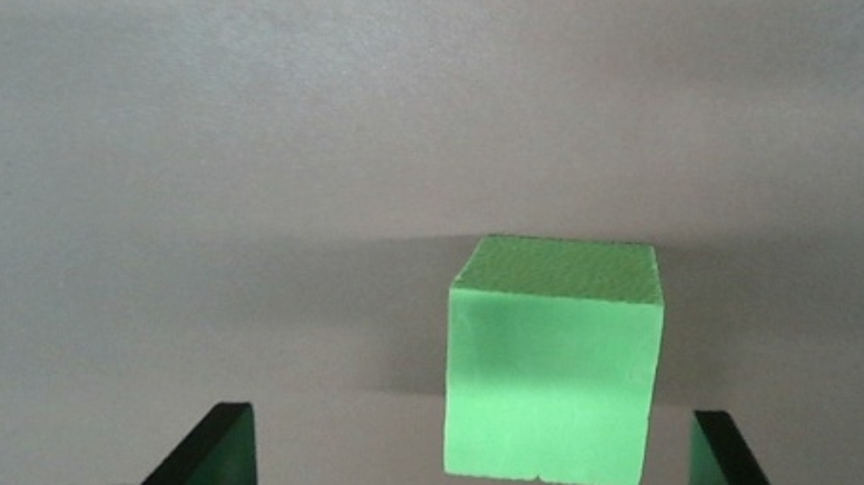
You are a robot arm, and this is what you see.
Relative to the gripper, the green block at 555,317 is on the right.
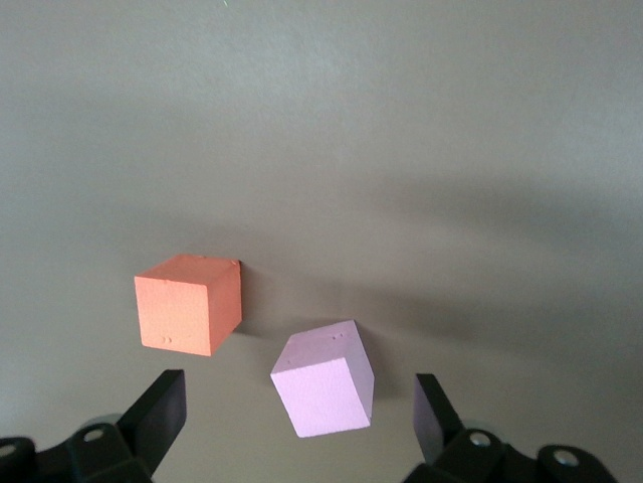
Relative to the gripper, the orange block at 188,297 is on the left.
